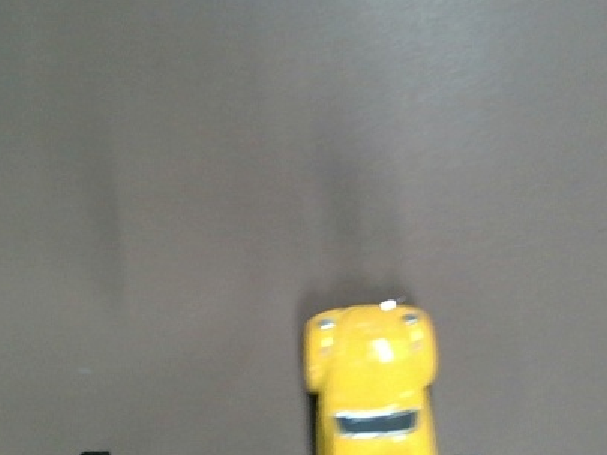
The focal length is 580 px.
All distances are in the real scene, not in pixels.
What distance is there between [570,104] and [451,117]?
4.8 cm

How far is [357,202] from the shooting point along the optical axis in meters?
0.230

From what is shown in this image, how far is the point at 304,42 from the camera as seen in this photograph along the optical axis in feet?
0.759

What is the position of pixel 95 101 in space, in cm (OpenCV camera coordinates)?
(-8.2, -4.9, 23.3)

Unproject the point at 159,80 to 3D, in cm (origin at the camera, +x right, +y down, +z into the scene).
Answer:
(-5.6, -5.8, 23.2)

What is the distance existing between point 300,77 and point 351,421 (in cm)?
13.2

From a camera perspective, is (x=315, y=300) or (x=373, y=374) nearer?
(x=373, y=374)

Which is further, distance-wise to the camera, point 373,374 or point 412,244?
point 412,244

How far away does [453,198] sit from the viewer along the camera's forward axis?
22.9cm

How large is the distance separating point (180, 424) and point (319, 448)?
5.8cm

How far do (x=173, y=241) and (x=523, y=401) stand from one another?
154 mm

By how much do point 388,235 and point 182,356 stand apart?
0.095 m

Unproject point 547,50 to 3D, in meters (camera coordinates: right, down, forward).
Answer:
(0.097, -0.070, 0.229)

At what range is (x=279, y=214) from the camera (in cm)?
23.0

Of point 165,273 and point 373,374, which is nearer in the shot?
point 373,374

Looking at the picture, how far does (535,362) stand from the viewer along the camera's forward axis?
0.227 metres

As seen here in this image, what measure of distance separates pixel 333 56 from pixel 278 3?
3.0 centimetres

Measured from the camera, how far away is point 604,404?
8.88 inches

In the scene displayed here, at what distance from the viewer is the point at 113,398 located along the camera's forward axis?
0.230 meters

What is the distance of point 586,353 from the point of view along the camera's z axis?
226 millimetres

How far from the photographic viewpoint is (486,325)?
22.8cm
